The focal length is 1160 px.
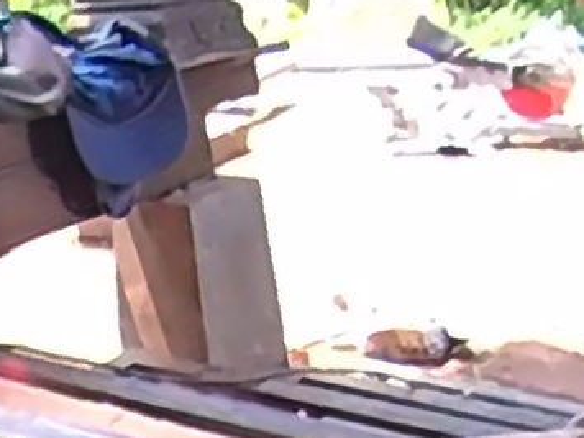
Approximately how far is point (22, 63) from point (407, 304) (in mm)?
1141

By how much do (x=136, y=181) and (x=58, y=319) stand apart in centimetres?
90.4

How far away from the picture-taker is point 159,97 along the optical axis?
1.483 m

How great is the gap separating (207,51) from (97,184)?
0.758 feet

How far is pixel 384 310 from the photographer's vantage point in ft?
7.103

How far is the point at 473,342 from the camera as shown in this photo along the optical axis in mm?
2111

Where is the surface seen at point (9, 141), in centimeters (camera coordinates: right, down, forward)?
(-35.1, -9.5, 148.2)

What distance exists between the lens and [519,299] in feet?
7.236

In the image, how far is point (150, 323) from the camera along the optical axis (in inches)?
64.51

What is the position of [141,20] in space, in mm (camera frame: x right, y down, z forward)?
(-184, -244, 1472)

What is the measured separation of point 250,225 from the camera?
1637 mm

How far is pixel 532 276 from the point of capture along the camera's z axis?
2.328 m

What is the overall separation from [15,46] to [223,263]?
44.1 cm

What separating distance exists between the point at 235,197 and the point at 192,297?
0.149 metres

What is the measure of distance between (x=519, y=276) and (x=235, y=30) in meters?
0.973

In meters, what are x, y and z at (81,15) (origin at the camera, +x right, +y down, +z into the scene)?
(-0.267, -0.257, 1.519)

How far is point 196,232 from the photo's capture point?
1.578 meters

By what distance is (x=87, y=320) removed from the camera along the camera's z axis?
2.278 meters
